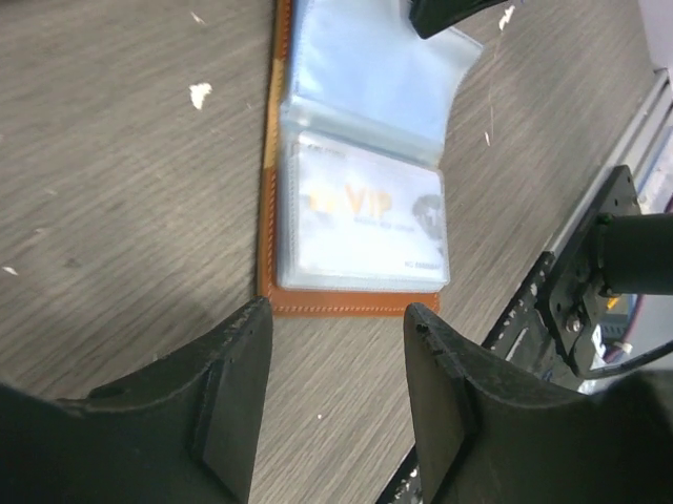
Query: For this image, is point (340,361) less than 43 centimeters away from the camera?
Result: Yes.
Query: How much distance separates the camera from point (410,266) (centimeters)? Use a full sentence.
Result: Measured from the camera, point (410,266) is 20.8 centimeters away.
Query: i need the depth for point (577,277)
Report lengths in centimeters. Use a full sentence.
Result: The camera sees point (577,277) at a depth of 33.6 centimeters.
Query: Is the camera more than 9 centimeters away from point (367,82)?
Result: Yes.
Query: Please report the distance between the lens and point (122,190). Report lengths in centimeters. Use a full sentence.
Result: Seen from the camera, point (122,190) lies at a depth of 14.6 centimeters.
